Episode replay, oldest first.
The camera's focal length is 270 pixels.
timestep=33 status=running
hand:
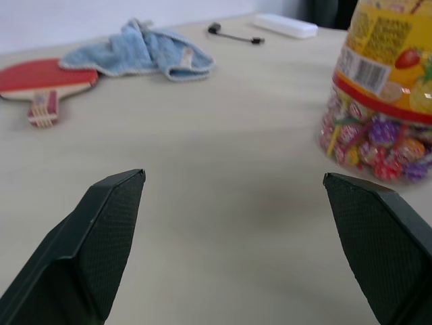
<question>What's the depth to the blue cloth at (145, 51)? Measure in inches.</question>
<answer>18.1 inches</answer>
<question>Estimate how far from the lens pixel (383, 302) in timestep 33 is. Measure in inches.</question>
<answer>2.6 inches</answer>
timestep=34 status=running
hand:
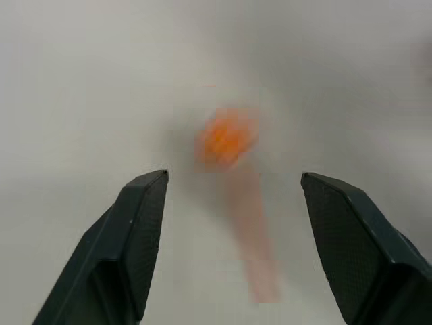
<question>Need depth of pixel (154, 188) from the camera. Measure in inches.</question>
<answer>3.2 inches</answer>
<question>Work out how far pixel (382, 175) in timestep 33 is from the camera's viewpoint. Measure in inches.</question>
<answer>9.7 inches</answer>
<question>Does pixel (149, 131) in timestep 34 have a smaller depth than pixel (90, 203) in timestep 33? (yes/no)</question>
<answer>No</answer>
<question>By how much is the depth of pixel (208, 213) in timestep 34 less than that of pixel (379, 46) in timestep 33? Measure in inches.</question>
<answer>3.1 inches</answer>
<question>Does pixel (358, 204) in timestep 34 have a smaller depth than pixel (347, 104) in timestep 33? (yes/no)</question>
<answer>Yes</answer>
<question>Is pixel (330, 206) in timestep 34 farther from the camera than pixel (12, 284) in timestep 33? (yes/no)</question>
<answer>Yes</answer>
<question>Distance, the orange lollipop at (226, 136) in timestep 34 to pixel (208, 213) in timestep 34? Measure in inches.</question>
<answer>1.6 inches</answer>
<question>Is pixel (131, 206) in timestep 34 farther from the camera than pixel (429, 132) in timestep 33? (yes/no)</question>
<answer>No</answer>
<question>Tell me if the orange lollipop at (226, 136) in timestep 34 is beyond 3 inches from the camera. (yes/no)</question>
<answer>Yes</answer>
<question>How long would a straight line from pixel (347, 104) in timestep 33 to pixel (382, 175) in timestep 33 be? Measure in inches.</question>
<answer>2.9 inches</answer>
